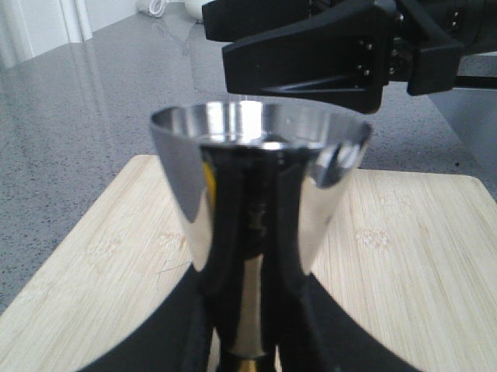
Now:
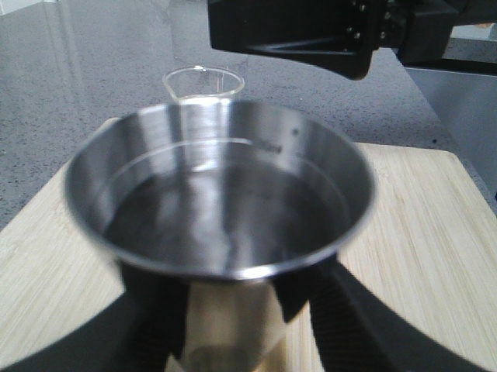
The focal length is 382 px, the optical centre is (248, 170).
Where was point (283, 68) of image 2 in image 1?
hidden
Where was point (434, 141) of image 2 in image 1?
[457, 164]
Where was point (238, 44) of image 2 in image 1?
[254, 90]
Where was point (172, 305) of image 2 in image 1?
on the gripper
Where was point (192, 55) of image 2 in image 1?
[212, 87]
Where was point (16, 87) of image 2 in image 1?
[47, 127]
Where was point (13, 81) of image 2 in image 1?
[44, 122]
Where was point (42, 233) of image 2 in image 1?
[74, 274]
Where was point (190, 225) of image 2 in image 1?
hidden
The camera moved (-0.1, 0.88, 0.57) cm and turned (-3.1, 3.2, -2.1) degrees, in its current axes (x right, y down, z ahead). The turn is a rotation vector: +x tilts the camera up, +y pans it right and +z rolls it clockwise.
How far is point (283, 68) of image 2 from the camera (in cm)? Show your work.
Match in image 1: hidden, so can't triangulate
Estimated depth ≈ 49.3 cm
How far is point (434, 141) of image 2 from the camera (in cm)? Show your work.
Match in image 1: (457, 164)
Lens distortion: small
Without the rotation = (457, 164) rotated by (3.1, -3.2, 2.1) degrees = (431, 151)
Disparity in y = 151 − 141 = 10 px
Pixels from centre = 151 − 170 = -19 px
Depth = (focal length × move down − pixels from centre × move ahead) / disparity = (382 × 0.88 − (-19) × 0.57) / 10 = (336.16 − (-10.83)) / 10 = 346.99 / 10 = 34.7 cm
